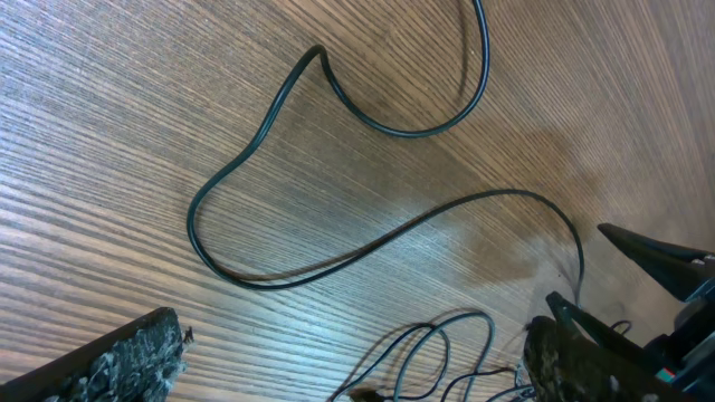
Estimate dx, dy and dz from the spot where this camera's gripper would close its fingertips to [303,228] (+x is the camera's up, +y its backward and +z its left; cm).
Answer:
(1.9, -11.5, 3.1)

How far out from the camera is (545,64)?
0.224 m

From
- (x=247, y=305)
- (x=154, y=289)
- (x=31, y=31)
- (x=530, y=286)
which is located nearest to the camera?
(x=31, y=31)

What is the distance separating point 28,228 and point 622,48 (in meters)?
0.354

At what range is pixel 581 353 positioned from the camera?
7.4 cm

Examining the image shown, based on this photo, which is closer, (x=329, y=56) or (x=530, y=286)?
(x=329, y=56)

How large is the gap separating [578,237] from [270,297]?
27.8cm

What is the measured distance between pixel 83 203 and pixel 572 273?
395 millimetres

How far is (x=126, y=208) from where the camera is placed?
6.59 inches

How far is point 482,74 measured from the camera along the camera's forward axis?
20.7 centimetres

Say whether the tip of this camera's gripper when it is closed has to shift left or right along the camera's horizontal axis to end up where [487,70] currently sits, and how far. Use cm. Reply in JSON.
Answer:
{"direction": "right", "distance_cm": 7.5}

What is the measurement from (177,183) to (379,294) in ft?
0.509

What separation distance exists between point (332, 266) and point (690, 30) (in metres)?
0.308

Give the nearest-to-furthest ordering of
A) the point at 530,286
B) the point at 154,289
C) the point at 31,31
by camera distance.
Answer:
the point at 31,31, the point at 154,289, the point at 530,286

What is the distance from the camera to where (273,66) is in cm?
16.4

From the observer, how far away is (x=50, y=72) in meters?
0.135

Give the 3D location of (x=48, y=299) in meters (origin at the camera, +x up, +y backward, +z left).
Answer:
(-0.047, -0.173, 0.149)

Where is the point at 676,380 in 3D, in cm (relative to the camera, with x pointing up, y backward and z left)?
(-11.0, -22.1, -19.6)

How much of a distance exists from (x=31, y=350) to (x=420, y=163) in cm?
22.9

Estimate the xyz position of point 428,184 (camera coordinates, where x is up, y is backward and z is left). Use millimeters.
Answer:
(11, -232, -45)

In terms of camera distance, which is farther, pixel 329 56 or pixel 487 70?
pixel 487 70

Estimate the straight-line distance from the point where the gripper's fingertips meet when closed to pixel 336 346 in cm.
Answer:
19.1

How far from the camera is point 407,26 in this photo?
0.588 ft

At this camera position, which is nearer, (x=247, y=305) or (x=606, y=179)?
(x=247, y=305)

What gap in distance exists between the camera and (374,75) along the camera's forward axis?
184 mm

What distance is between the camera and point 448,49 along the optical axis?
0.636ft

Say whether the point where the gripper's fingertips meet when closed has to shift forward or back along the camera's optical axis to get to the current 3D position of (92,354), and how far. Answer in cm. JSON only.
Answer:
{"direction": "back", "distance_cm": 2.9}
